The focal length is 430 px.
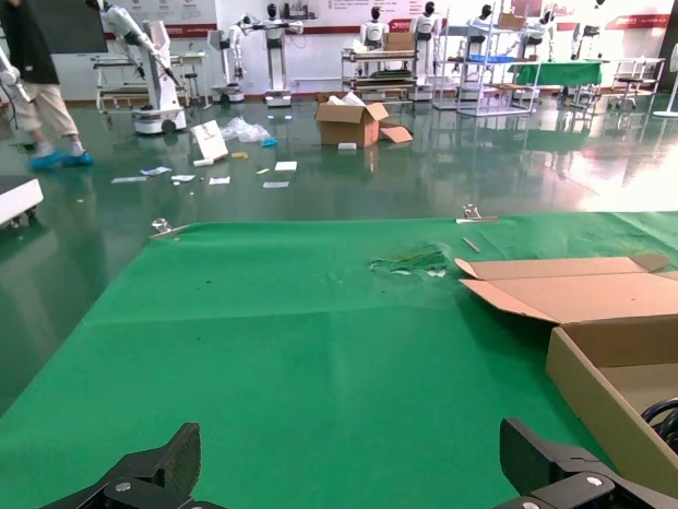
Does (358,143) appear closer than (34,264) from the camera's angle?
No

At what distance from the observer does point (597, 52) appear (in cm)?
505.8

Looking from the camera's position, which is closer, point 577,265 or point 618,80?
point 577,265

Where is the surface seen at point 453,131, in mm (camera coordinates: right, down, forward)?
(1192, -1278, 4454)

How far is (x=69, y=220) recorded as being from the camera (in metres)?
2.61

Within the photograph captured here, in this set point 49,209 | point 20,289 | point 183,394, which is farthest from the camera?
point 49,209

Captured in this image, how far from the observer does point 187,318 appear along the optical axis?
1.734 feet

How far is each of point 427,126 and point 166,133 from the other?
276.7cm

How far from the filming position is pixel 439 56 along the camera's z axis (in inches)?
197.08

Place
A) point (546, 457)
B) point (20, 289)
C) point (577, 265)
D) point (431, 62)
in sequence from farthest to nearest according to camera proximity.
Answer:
point (431, 62) > point (20, 289) > point (577, 265) > point (546, 457)

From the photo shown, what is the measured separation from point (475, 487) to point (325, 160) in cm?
355.2

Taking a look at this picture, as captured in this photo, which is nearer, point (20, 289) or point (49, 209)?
point (20, 289)

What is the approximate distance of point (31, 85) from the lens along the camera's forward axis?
3.16 metres

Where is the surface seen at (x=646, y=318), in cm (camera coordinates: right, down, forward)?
(30.4, 6.3, 42.1)

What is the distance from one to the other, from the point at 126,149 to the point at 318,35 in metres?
2.69

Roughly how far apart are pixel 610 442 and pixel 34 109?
4.15 metres

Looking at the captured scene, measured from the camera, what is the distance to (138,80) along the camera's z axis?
16.421 ft

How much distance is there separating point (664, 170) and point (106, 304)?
3935 mm

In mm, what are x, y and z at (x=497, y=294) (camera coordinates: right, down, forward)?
(190, 48, 514)

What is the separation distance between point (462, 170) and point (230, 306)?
3.11 metres

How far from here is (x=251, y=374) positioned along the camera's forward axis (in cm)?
43.9

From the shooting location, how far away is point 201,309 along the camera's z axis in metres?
0.55

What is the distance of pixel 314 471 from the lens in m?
0.34
